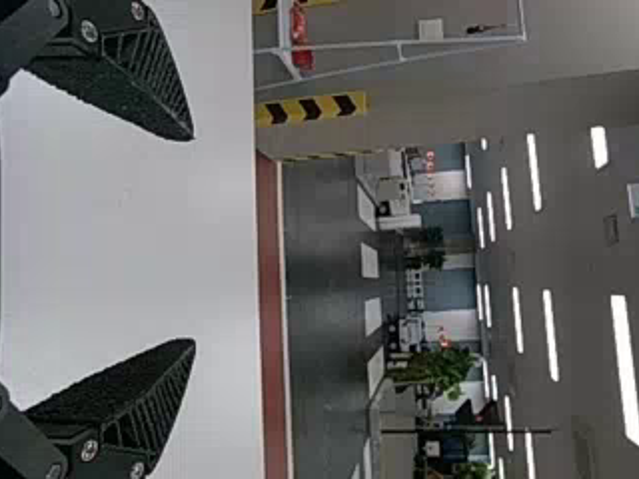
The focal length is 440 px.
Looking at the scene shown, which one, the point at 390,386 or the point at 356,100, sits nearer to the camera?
the point at 356,100

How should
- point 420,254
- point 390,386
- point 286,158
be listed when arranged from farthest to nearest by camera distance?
point 420,254, point 390,386, point 286,158

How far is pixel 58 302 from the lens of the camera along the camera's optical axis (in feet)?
1.210

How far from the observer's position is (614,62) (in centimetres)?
191.1

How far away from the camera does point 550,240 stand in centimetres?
552.2

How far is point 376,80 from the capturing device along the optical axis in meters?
2.216

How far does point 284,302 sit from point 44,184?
2.945 metres

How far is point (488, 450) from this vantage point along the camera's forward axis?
11066 millimetres

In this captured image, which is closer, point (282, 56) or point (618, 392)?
point (282, 56)

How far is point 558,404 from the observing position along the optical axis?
18.327 ft

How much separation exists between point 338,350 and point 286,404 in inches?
68.12

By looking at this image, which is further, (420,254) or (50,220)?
(420,254)

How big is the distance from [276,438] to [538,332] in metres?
5.170

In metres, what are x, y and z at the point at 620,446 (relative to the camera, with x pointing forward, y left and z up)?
(3.662, -2.727, -1.882)

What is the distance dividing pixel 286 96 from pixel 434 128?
907 millimetres

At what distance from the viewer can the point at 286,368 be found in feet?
10.594

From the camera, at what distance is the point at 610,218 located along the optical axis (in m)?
3.579

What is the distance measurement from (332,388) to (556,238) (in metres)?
3.356

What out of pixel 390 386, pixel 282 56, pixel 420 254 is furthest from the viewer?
pixel 420 254

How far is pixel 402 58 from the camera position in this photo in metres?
2.044

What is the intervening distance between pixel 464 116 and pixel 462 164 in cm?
873.8

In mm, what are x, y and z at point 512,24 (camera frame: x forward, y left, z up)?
(2052, -957, 1068)

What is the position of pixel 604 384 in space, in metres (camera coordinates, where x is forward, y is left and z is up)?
(3.966, -2.783, -1.420)
